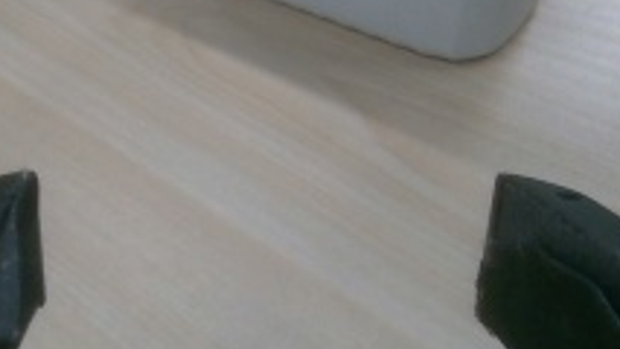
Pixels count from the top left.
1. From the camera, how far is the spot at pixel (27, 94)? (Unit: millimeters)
235 mm.
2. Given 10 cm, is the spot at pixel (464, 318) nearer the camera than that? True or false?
False.
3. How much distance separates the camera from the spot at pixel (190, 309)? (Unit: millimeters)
181 mm.
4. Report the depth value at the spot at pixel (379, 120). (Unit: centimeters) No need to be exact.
22 cm.
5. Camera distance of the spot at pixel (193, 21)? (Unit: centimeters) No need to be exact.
26 cm.
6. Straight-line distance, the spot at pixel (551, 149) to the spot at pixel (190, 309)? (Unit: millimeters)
125 mm.
